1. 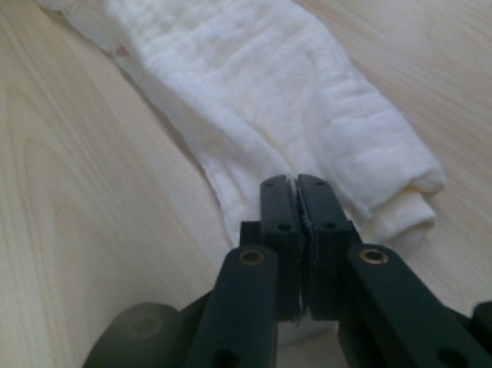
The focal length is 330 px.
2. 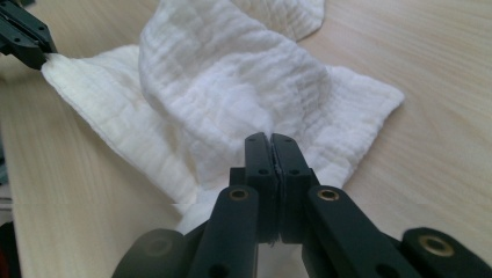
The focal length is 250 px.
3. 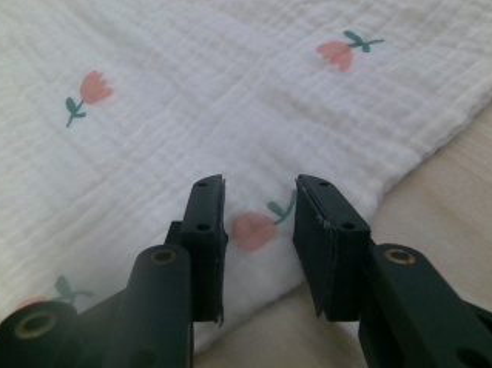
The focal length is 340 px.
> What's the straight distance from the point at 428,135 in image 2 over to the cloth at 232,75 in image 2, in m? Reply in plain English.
As the crow flies, the point at 428,135 in image 2 to the cloth at 232,75 in image 2 is 0.120m.
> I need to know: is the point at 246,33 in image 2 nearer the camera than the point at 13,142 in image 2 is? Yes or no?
yes
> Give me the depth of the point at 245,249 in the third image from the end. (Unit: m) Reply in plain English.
Along the camera's viewing axis, the point at 245,249 in the third image from the end is 0.073m out.
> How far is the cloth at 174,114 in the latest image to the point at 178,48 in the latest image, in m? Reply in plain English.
A straight line from the cloth at 174,114 in the latest image to the point at 178,48 in the latest image would be 0.038m long.
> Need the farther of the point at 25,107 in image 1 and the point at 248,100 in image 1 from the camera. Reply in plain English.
Out of the point at 25,107 in image 1 and the point at 248,100 in image 1, the one further from the camera is the point at 25,107 in image 1.
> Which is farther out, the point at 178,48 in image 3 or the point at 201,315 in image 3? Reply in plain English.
Of the point at 178,48 in image 3 and the point at 201,315 in image 3, the one farther from the camera is the point at 178,48 in image 3.
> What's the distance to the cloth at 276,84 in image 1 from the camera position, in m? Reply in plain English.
The scene depth at the cloth at 276,84 in image 1 is 0.132m.
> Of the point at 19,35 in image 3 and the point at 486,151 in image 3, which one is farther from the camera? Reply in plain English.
Checking the point at 486,151 in image 3 against the point at 19,35 in image 3, the farther from the camera turns out to be the point at 19,35 in image 3.
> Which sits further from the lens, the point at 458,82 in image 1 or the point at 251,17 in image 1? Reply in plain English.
Depth comparison of the point at 251,17 in image 1 and the point at 458,82 in image 1: the farther is the point at 251,17 in image 1.
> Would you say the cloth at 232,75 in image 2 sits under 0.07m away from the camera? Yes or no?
no
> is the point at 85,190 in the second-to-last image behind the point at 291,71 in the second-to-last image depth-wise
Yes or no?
yes
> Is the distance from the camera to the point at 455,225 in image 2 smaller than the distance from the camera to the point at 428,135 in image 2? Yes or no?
yes
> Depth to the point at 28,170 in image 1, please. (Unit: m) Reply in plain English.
Seen from the camera, the point at 28,170 in image 1 lies at a depth of 0.148m.
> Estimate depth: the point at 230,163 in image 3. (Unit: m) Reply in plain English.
As far as I can tell, the point at 230,163 in image 3 is 0.125m from the camera.
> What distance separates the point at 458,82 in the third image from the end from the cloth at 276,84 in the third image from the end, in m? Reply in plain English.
The vector from the point at 458,82 in the third image from the end to the cloth at 276,84 in the third image from the end has a length of 0.075m.
